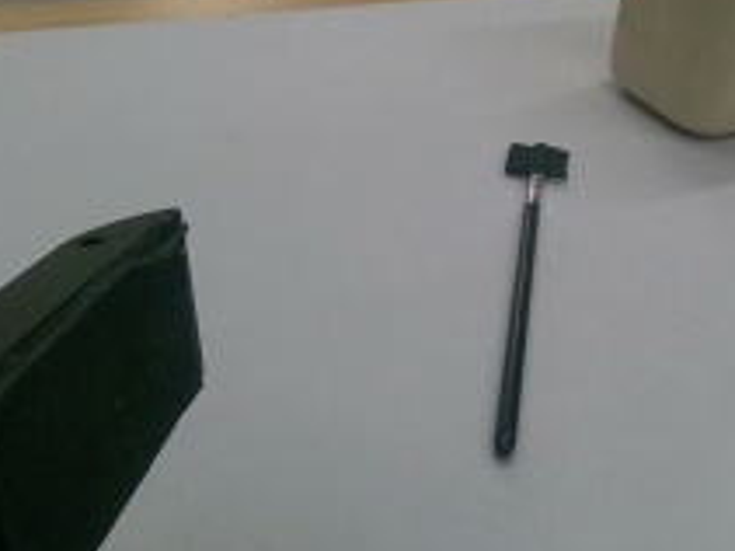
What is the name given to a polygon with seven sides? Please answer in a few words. A heptagon
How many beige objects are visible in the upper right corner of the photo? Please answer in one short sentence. There is one beige object in the upper right corner.
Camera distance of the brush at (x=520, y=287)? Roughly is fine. 24 cm
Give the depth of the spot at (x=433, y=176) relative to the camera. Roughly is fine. 30 cm
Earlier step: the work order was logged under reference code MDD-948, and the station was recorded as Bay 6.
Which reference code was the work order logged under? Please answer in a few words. MDD-948
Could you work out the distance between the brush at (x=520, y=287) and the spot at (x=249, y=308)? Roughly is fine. 8 cm
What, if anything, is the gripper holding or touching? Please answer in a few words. Nothing visible
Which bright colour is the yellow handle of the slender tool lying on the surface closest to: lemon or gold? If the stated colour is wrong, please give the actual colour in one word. Black
